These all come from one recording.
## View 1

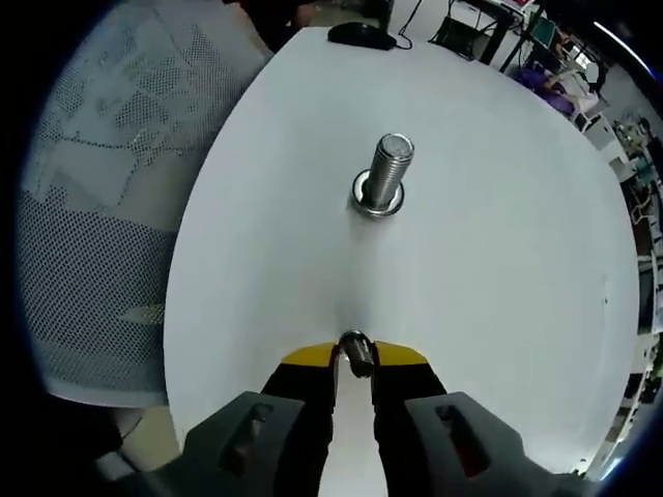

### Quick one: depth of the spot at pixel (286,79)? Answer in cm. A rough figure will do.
20 cm.

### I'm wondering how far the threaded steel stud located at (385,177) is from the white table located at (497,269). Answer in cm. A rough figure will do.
13 cm.

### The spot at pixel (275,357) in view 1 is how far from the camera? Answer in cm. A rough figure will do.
13 cm.

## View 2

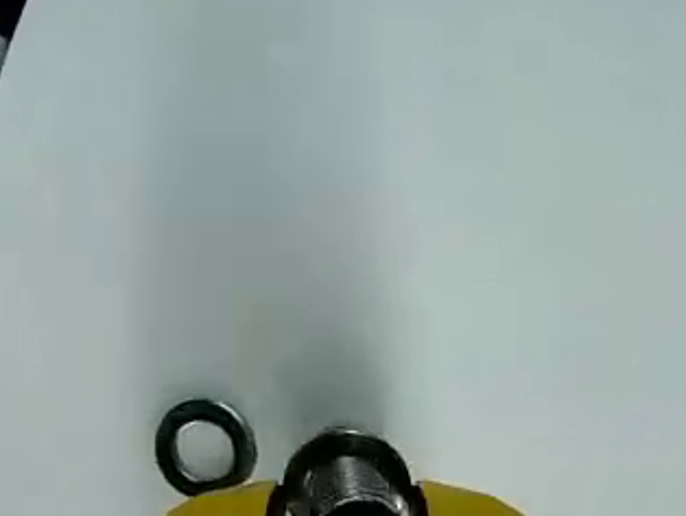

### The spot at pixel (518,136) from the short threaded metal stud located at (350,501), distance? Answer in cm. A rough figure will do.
16 cm.

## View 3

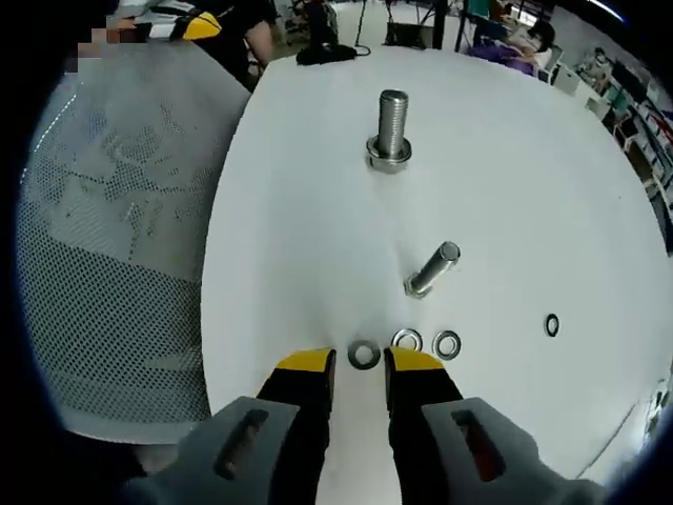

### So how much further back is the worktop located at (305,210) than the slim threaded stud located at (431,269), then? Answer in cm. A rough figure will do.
7 cm.

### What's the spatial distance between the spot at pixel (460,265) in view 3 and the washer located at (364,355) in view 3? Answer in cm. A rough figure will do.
9 cm.

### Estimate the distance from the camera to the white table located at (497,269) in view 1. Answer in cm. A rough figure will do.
15 cm.

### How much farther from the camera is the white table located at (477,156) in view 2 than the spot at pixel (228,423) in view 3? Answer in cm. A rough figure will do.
14 cm.

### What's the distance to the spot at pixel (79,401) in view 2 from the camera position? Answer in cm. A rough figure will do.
15 cm.

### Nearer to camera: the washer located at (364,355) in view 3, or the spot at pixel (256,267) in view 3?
The washer located at (364,355) in view 3.

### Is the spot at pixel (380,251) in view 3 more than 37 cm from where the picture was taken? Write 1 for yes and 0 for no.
0

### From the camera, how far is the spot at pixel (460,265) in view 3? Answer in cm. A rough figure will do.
14 cm.

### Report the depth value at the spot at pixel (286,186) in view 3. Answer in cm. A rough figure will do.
18 cm.

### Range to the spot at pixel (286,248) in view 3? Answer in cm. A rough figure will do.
15 cm.

